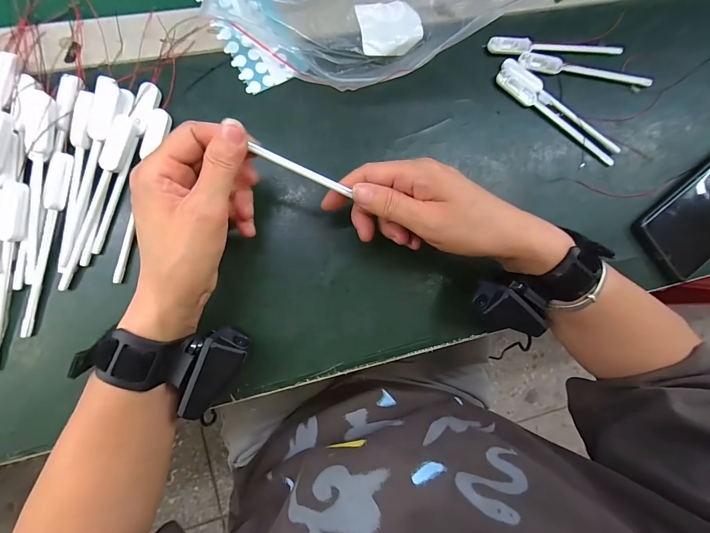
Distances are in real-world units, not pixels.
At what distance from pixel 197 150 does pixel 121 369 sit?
0.15 m

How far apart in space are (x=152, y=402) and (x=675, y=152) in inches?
20.75

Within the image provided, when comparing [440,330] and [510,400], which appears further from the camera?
[510,400]

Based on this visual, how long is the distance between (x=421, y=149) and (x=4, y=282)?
357 millimetres

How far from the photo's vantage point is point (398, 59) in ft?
0.98

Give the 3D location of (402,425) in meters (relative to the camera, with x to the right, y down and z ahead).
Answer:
(0.045, 0.151, 0.310)

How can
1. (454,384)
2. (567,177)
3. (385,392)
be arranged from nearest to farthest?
(567,177)
(385,392)
(454,384)

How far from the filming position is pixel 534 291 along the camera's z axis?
0.26 metres

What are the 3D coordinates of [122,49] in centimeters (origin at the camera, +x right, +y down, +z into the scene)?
(-19.7, -18.3, 27.6)

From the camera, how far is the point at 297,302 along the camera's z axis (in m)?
0.29

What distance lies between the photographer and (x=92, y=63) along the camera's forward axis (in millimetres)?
267

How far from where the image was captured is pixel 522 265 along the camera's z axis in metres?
0.23

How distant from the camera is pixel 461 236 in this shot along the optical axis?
0.22 metres

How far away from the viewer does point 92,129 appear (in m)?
0.25

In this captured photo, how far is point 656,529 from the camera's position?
19.9 centimetres

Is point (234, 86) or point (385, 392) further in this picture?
point (385, 392)

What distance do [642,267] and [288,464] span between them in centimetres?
41.0

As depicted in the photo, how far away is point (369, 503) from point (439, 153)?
296mm

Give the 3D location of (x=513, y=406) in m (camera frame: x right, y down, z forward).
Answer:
(0.517, 0.454, 1.061)

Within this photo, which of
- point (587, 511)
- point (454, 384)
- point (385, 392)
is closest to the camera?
point (587, 511)

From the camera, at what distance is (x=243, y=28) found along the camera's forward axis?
0.29 meters

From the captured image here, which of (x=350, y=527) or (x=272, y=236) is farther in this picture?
(x=272, y=236)

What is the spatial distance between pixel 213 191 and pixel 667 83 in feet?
1.51
